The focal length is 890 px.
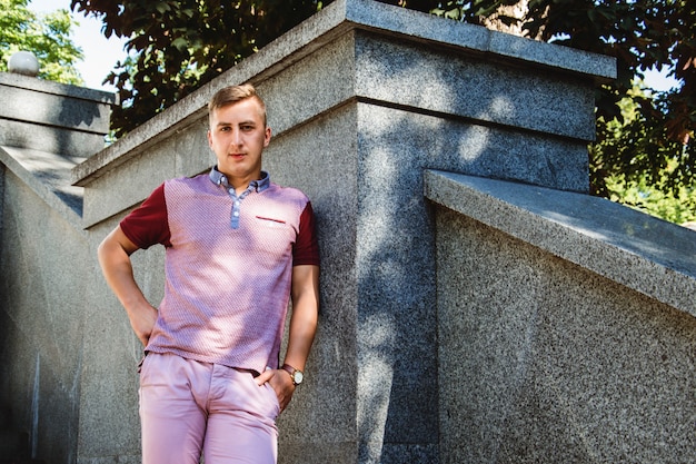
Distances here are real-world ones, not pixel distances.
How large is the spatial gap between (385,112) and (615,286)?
1.18 metres

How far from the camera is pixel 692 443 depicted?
102 inches

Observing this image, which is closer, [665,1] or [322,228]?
[322,228]

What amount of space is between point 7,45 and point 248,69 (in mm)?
27238

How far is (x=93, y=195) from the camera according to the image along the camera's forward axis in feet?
20.4

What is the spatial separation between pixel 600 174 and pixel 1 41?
24.2 meters

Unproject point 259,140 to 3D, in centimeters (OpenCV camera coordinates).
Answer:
(-34, -35, 342)

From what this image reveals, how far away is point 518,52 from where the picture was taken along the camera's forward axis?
12.4 ft

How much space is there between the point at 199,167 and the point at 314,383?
63.1 inches

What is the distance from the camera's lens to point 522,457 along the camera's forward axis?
315cm

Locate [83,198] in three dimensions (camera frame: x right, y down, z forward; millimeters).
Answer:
(-1932, -244, 6516)

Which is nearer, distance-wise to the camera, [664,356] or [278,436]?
[664,356]

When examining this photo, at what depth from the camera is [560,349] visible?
306 centimetres

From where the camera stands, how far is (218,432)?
2943 mm

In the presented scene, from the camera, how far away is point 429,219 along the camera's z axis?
11.8 ft

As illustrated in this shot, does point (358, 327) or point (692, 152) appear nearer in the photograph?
point (358, 327)

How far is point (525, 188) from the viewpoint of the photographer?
3596mm

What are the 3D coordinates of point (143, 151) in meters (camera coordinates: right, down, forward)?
(-1.25, -0.49, 5.47)

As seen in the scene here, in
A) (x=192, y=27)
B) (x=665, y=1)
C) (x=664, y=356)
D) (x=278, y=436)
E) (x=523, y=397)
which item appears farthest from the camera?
(x=665, y=1)

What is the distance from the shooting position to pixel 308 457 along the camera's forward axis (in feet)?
11.8

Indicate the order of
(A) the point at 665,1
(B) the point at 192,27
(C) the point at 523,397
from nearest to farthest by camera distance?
(C) the point at 523,397 < (B) the point at 192,27 < (A) the point at 665,1

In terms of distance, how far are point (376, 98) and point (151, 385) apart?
1390mm

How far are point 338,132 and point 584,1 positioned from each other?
3230 mm
